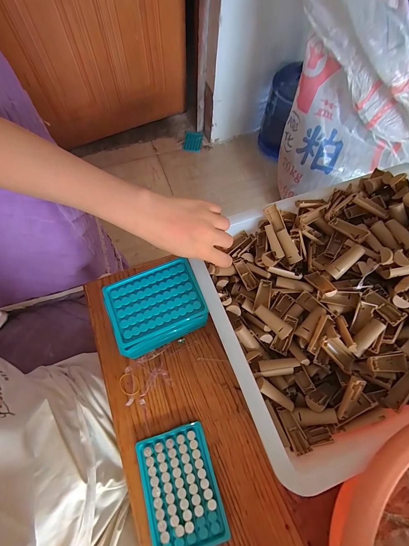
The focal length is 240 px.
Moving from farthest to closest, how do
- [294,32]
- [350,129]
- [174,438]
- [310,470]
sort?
[294,32] → [350,129] → [174,438] → [310,470]

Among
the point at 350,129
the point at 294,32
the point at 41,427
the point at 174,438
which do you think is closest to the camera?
the point at 41,427

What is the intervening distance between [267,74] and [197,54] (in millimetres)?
428

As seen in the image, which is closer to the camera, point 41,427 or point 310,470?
point 310,470

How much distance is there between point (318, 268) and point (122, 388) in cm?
34.4

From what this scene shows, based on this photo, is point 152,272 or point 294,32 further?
point 294,32

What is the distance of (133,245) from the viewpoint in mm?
1071

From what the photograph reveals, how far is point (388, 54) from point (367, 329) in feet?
2.621

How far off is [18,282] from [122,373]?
0.263 metres

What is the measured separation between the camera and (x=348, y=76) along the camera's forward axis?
2.477 feet

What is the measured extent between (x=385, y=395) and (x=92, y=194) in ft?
1.337

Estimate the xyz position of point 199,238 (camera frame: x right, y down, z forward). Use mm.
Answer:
(-6, -40, 287)

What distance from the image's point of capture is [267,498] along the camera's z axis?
0.329 m

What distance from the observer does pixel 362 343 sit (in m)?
0.302

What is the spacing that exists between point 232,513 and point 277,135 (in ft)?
5.093

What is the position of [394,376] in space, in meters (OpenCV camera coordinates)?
(0.230, 0.126, 0.304)

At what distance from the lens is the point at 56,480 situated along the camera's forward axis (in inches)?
11.37

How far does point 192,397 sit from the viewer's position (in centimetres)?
37.2

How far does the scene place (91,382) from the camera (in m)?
0.404

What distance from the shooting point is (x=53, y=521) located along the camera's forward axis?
27.3cm

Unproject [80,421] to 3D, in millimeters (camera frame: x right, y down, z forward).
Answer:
(-189, 225, 360)

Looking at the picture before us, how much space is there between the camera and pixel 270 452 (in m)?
0.256

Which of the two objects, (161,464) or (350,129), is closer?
(161,464)
